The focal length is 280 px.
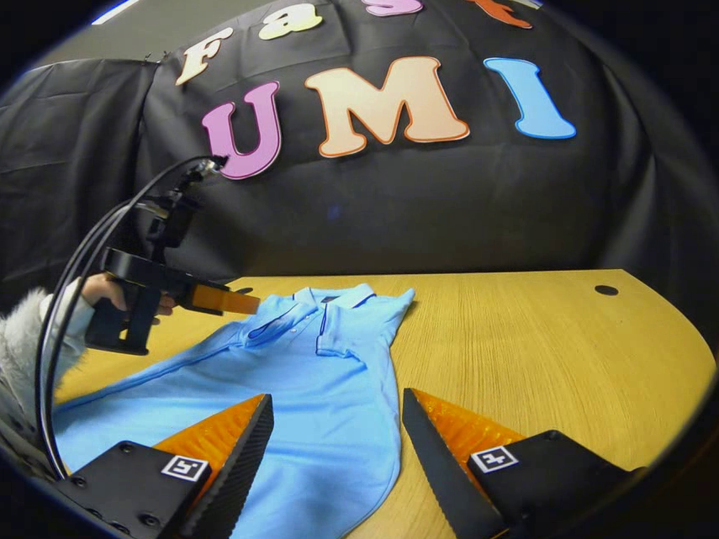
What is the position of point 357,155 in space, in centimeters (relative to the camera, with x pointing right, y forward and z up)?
(0.1, 59.7, 31.4)

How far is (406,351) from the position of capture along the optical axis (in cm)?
32.8

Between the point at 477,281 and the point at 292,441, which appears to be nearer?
the point at 292,441

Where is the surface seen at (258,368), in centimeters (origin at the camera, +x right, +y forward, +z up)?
(-13.3, 31.9, -15.0)

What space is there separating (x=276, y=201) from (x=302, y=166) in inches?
5.19

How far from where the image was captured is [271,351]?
35.9cm

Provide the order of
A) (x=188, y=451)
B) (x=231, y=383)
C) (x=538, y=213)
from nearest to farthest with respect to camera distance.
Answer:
1. (x=188, y=451)
2. (x=231, y=383)
3. (x=538, y=213)

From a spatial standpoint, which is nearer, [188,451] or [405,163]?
[188,451]

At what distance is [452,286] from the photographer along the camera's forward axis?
0.54 meters

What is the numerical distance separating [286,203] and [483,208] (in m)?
0.50

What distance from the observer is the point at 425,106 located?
0.52 metres

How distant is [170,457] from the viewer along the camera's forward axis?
0.169 ft

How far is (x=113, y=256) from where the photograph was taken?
15.8cm

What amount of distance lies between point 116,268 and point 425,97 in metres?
0.69

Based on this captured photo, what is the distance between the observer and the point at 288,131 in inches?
24.04

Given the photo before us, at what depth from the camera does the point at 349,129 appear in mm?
579

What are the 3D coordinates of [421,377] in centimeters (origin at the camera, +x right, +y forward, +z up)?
(7.2, 27.2, -13.4)

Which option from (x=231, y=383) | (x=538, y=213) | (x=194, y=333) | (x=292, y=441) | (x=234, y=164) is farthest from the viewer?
(x=234, y=164)

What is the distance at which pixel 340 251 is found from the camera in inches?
27.72

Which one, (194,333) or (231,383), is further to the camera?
(194,333)

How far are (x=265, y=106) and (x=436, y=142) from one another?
0.48 meters

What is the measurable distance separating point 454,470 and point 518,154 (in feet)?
2.18

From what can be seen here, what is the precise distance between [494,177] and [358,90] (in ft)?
1.34
